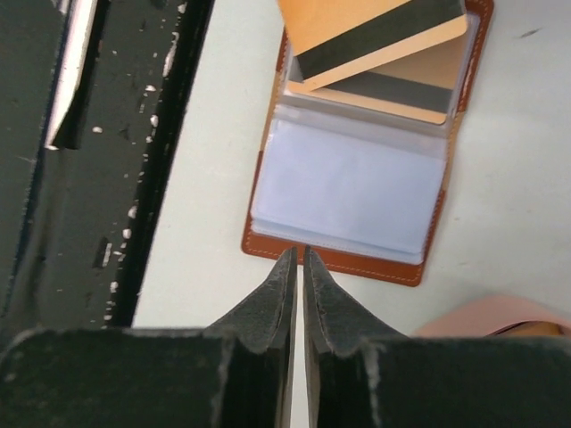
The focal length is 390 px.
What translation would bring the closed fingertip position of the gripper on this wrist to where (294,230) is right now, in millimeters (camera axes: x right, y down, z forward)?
(0, -8, 59)

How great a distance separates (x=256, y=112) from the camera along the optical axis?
0.706 ft

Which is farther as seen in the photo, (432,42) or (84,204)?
(84,204)

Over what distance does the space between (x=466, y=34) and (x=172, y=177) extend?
0.576 feet

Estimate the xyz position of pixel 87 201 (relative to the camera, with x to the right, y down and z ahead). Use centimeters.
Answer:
(-11.3, -0.7, 22.6)

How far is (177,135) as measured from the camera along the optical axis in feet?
0.730

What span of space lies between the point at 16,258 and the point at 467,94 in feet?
0.890

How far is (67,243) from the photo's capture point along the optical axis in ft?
0.753

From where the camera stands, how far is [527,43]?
7.85 inches

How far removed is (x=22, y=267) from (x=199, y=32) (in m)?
0.171

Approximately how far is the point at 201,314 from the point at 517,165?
20.0 cm

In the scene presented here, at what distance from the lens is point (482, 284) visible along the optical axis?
215mm

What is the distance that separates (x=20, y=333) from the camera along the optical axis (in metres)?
0.235

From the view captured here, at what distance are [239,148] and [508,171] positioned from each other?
0.151m

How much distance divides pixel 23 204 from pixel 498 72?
0.276 meters

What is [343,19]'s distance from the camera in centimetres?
17.0

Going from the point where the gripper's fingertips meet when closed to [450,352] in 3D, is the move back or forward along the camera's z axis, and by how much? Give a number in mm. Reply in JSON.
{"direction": "back", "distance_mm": 118}

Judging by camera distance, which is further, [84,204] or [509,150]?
[84,204]

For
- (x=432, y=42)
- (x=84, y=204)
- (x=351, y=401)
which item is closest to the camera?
(x=351, y=401)

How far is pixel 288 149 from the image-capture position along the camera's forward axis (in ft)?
0.674

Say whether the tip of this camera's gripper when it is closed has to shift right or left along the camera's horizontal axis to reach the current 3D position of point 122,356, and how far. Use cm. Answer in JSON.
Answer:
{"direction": "left", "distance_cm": 1.9}

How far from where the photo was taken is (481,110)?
0.673ft

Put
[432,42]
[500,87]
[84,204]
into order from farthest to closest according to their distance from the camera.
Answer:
[84,204] → [500,87] → [432,42]

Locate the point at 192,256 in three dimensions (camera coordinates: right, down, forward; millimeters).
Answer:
(-54, 25, 227)

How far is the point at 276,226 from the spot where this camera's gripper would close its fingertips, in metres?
0.061

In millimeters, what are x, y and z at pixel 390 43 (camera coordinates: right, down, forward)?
(45, -73, 161)
